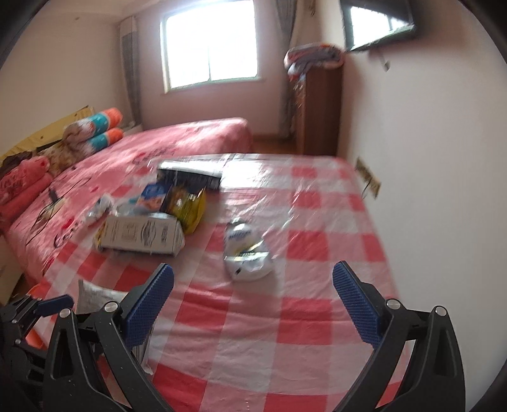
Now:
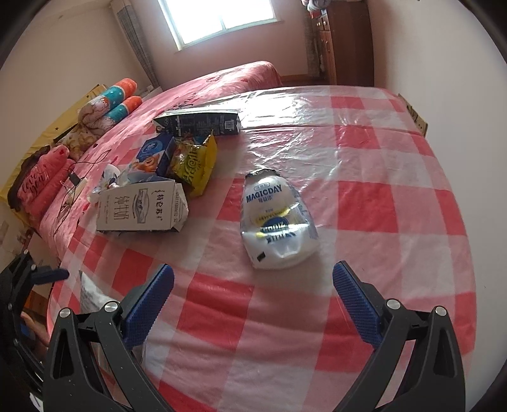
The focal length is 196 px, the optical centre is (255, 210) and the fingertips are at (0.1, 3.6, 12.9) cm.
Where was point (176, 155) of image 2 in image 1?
[173, 200]
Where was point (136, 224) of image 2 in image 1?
[143, 246]
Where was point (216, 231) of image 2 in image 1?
[205, 257]
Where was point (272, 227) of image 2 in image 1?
[246, 254]
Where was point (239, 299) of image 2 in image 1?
[223, 299]
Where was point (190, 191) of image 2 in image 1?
[185, 229]
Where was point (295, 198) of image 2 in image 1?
[260, 239]
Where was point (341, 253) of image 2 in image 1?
[288, 272]
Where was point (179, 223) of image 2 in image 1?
[177, 250]
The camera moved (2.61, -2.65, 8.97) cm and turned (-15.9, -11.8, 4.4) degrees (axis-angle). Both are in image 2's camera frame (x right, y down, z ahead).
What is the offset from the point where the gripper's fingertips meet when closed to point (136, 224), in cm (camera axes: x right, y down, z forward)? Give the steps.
Same point in image 1: (143, 246)
Lens distortion: noticeable, but triangulation still works here
Corrected for the turn = (143, 246) rotated by (15.9, 11.8, -4.4) degrees = (194, 196)
Shift in x = 194 - 136 = 58 px
Pixels from centre = 194 - 255 = -61 px
Depth = (focal length * move right - pixels from centre * move ahead) / shift = (196 * 2.61 - (-61) * 8.97) / 58 = (511.56 - (-547.17)) / 58 = 1058.73 / 58 = 18.3 cm
Right of the camera ~ -12.8 cm
Down from the camera ~ 1.6 cm
Offset = (right, down, depth) - fingertips = (-12.8, 1.6, 18.3) - (0.1, 3.6, 12.9) = (-12.9, -2.0, 5.4) cm
Between the fingers? no
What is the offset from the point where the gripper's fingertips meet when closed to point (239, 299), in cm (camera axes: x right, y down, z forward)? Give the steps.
Same point in image 1: (223, 299)
Lens distortion: small
Corrected for the turn = (223, 299) rotated by (15.9, 11.8, -4.4) degrees = (269, 239)
Shift in y = 239 - 299 = -60 px
Pixels from centre = 239 - 210 = 29 px
Depth = (focal length * move down - pixels from centre * move ahead) / shift = (196 * (-2.65) - 29 * 8.97) / (-60) = (-519.4 - 260.13) / (-60) = -779.53 / (-60) = 13.0 cm
Right of the camera ~ -1.1 cm
Down from the camera ~ 6.4 cm
Offset = (right, down, depth) - fingertips = (-1.1, 6.4, 13.0) - (0.1, 3.6, 12.9) = (-1.2, 2.8, 0.1) cm
Between the fingers? no
